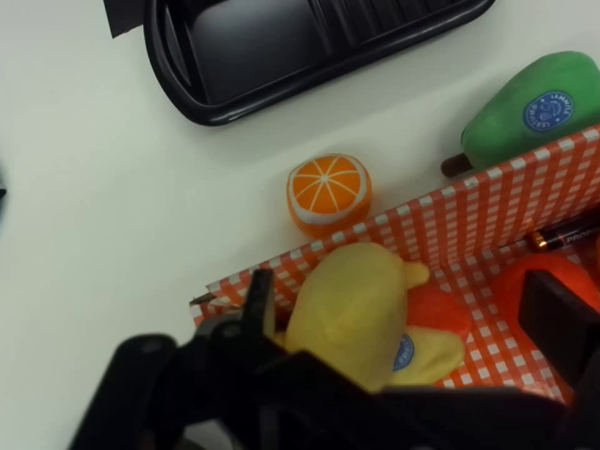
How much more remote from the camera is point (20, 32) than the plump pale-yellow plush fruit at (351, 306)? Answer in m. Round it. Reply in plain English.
From the camera, point (20, 32) is more distant than the plump pale-yellow plush fruit at (351, 306) by 0.23 m.
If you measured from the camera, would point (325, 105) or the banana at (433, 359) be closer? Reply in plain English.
In the depth comparison of point (325, 105) and the banana at (433, 359), the closer one is the banana at (433, 359).
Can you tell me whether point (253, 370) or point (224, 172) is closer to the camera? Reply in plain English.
Weighing point (253, 370) against point (224, 172) for camera distance, the nearer is point (253, 370).
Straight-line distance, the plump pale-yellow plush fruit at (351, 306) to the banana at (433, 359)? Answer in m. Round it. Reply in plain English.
Between the plump pale-yellow plush fruit at (351, 306) and the banana at (433, 359), the distance is 0.06 m.
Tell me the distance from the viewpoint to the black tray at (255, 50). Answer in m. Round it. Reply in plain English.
Relative to the camera, the black tray at (255, 50) sits at a depth of 0.35 m.
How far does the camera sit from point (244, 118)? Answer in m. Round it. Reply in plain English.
Point (244, 118) sits 0.35 m from the camera.
